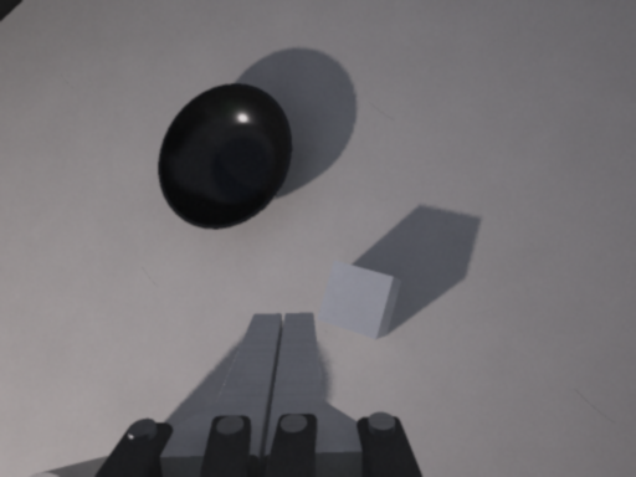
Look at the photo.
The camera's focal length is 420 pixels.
Find the distance between the bowl at column 225, row 157 and the camera. Give it in cm. Round it. Don't use digits.
Thirty-six centimetres.
What's the camera's distance to point column 456, row 86? Give it in cm. Round it. Don't use digits.
Thirty-one centimetres.
Say which is more distant from the camera: point column 536, row 454 or point column 154, row 250.
Point column 154, row 250.
What's the straight distance from point column 103, row 260 over to the bowl at column 225, row 157? Give it in cm. Round it. Don't use digits.
Fifteen centimetres.
Find which of point column 103, row 260 and point column 395, row 191 lies farther from the camera.
Point column 103, row 260.
Estimate the real-world distance between point column 456, row 86 and point column 122, row 175. Give it in cm. Round it. Don't use digits.
Thirty centimetres.
Point column 85, row 226: less than 60 centimetres from camera?
Yes.
